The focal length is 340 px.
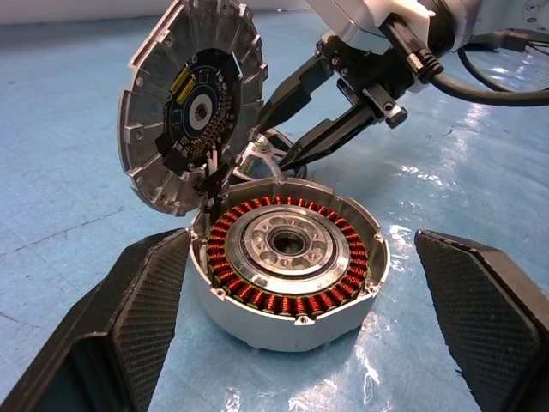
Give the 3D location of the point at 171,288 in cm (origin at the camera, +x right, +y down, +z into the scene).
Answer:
(-2.7, 2.1, 8.9)

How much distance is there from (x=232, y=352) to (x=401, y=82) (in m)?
0.18

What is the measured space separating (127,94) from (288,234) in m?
0.10

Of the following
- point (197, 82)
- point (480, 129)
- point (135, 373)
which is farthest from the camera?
point (480, 129)

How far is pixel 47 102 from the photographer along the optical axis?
0.32m

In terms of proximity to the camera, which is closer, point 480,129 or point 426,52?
point 426,52

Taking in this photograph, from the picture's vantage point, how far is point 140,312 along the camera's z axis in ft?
0.23

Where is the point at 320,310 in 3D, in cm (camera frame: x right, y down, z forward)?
(1.9, 4.2, 13.9)

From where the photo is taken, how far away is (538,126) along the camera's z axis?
0.40 m

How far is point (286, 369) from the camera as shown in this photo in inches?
5.62

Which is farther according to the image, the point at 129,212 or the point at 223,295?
the point at 129,212

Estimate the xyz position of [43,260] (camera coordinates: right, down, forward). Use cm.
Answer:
(-11.8, 2.6, 17.3)

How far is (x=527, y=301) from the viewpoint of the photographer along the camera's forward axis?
62 mm

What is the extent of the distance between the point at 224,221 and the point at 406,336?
105mm

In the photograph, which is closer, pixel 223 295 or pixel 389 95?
pixel 223 295

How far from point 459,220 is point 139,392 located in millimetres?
236

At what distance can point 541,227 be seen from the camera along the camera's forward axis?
24.2 centimetres

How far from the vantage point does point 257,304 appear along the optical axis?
0.446 ft

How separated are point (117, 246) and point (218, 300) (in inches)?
3.30

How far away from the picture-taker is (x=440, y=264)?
8.9 centimetres

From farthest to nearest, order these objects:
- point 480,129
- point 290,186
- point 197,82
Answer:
point 480,129, point 290,186, point 197,82

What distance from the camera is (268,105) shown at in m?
0.23

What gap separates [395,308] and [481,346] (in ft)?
0.35
